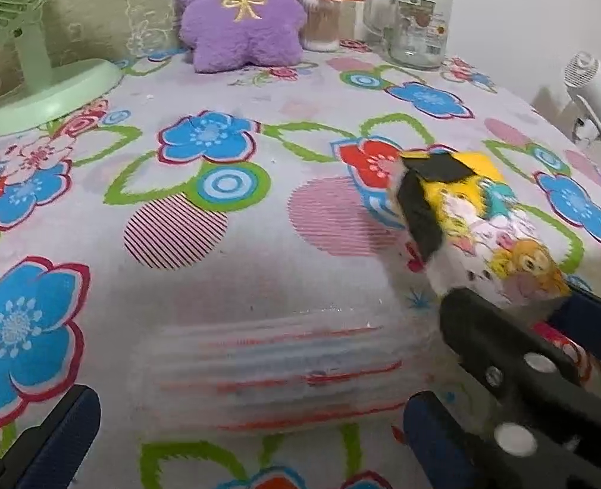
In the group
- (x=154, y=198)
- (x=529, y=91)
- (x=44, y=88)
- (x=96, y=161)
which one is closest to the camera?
(x=154, y=198)

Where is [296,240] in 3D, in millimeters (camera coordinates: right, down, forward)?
(-2, -2, 175)

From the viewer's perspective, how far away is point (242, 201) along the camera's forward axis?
19.4cm

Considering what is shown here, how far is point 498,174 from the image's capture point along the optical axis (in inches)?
5.54

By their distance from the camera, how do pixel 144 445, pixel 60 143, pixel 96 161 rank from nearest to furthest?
pixel 144 445 < pixel 96 161 < pixel 60 143

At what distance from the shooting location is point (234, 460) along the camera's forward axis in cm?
10.2

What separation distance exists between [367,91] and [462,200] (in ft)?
0.77

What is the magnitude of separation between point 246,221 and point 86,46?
428 mm

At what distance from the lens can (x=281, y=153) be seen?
231 mm

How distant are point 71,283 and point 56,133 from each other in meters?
0.20

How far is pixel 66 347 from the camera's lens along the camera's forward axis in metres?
0.12

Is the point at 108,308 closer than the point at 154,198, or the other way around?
the point at 108,308

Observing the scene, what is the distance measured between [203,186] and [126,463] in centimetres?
15.1

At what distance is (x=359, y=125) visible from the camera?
0.876 feet

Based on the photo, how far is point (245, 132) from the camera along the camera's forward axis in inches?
9.83

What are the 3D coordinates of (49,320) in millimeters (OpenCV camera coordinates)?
(-111, 32, 133)

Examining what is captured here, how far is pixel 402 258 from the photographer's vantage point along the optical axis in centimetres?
17.1

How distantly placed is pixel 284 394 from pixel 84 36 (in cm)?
51.5

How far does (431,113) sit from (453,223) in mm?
222

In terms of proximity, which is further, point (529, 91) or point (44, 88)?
point (529, 91)

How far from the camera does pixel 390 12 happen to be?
36.9 centimetres

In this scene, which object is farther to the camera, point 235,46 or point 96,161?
point 235,46

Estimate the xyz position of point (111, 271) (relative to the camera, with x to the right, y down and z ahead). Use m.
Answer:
(-0.088, 0.012, 0.156)
